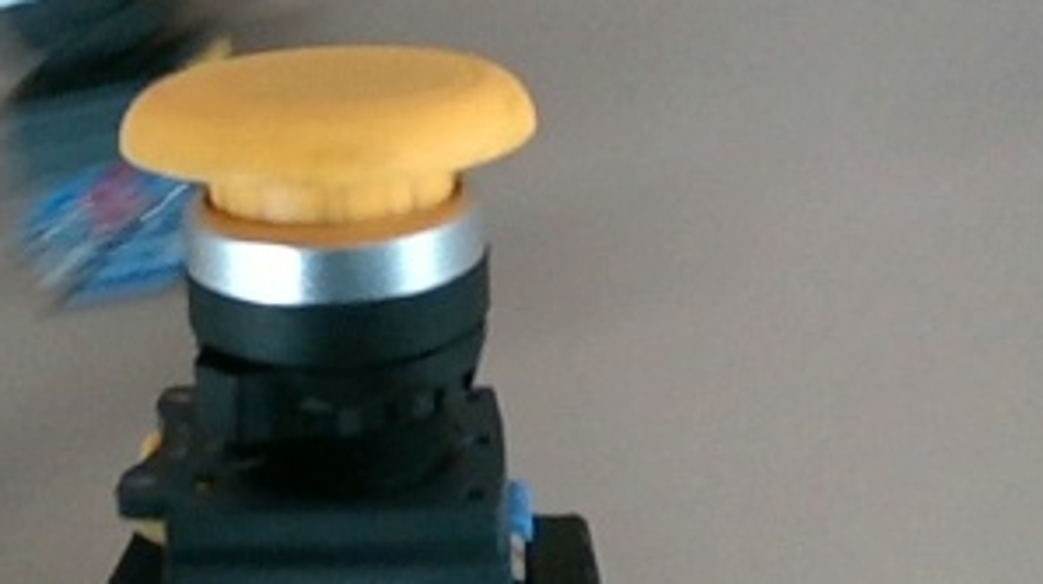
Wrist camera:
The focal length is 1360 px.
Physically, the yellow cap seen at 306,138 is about 0.039 meters in length.
